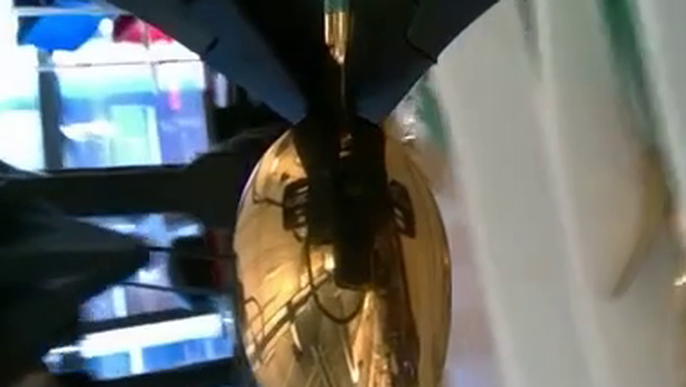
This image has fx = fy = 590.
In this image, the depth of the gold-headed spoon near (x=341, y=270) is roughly 8 centimetres.
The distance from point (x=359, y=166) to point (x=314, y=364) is 3 centimetres.
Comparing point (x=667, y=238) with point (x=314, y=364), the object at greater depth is point (x=667, y=238).
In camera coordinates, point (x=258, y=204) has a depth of 9 centimetres.
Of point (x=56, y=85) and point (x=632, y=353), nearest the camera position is point (x=632, y=353).
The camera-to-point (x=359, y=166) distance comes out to 9 centimetres.
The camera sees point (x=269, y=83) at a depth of 8 centimetres.
